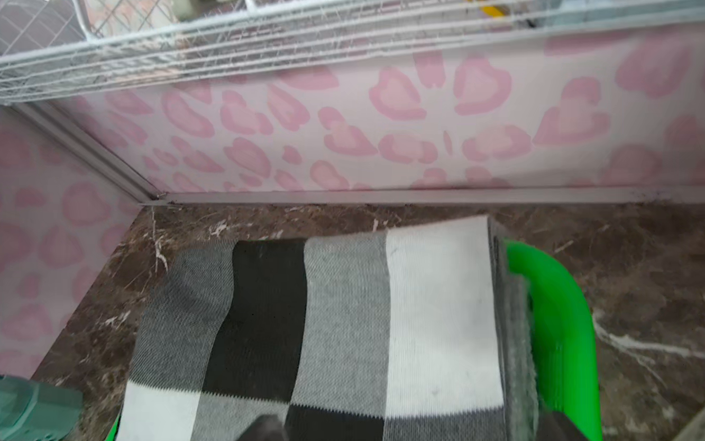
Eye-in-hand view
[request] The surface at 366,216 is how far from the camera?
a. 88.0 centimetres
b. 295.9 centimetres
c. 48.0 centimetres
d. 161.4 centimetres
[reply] c.
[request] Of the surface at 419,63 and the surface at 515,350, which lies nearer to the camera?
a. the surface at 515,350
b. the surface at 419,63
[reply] a.
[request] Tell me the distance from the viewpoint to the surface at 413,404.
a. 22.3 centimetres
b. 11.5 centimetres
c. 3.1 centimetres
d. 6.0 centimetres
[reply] a.
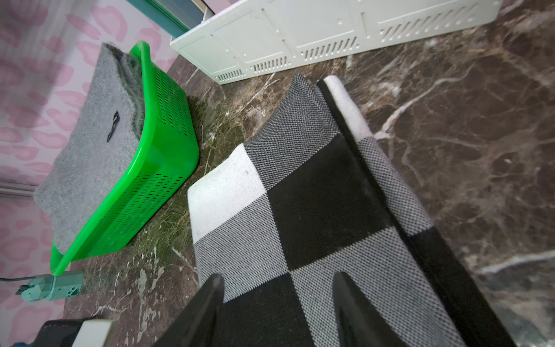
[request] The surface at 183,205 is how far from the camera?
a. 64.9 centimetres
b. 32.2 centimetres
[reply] b.
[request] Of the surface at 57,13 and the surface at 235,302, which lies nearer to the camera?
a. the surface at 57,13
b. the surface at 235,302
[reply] b.
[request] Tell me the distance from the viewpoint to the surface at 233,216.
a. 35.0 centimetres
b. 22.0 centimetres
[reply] b.
